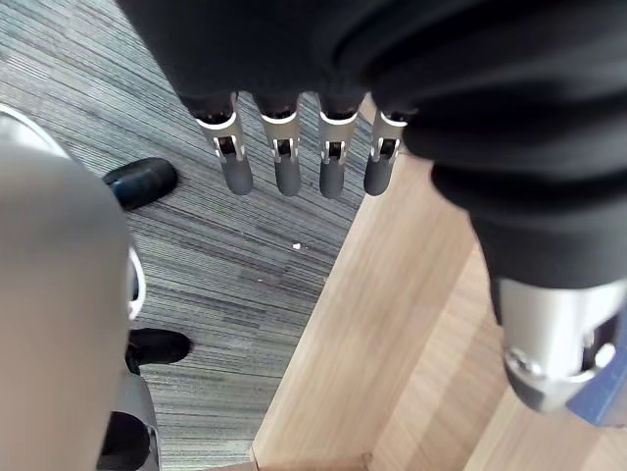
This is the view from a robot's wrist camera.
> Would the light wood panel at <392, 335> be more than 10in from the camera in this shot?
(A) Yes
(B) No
(A) Yes
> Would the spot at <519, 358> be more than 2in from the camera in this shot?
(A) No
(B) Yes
(B) Yes
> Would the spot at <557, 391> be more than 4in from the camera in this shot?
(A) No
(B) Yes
(A) No
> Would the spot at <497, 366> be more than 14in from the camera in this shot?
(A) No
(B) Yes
(B) Yes
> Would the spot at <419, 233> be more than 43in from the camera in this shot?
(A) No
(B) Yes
(A) No
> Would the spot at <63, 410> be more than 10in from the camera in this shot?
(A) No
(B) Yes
(A) No
